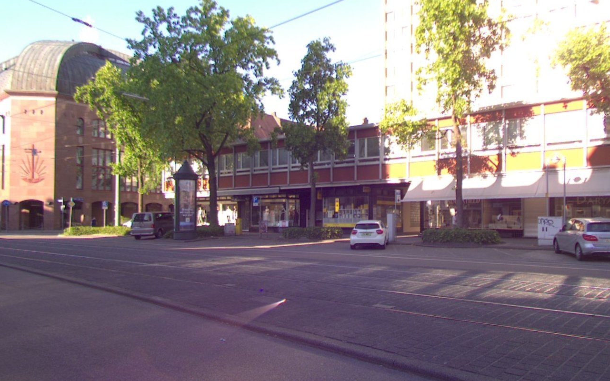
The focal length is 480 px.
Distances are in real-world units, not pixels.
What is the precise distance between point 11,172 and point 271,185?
37.5m

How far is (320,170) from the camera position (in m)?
37.5

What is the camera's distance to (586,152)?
24513 mm

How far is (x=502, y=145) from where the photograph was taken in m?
27.8

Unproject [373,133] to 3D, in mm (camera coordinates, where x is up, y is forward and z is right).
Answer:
(4031, 34235, 5042)

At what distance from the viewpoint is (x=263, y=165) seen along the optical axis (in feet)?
154

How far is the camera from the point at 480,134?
28949 mm

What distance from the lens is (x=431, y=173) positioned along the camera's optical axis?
102 ft

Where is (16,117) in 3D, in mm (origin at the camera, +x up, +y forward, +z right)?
(8394, 60775, -34317)

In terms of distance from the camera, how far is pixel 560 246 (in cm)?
1901

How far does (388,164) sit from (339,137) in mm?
4186

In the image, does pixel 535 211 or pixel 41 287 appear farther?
pixel 535 211

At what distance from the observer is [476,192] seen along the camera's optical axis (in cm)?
2807

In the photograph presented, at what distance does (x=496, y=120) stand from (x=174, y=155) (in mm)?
22111

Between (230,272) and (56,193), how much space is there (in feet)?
185

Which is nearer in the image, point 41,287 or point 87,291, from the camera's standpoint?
point 87,291

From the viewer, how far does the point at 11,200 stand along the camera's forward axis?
60.0 meters

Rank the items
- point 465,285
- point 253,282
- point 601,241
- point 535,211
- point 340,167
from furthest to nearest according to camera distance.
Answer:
1. point 340,167
2. point 535,211
3. point 601,241
4. point 253,282
5. point 465,285

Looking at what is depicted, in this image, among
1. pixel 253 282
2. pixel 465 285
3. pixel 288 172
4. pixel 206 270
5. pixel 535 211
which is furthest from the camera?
pixel 288 172

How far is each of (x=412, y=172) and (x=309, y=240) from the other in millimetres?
8383

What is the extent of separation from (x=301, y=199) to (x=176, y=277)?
32825 millimetres

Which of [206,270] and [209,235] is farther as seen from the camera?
[209,235]

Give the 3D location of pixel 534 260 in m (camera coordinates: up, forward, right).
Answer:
(-2.58, 17.16, 8.67)
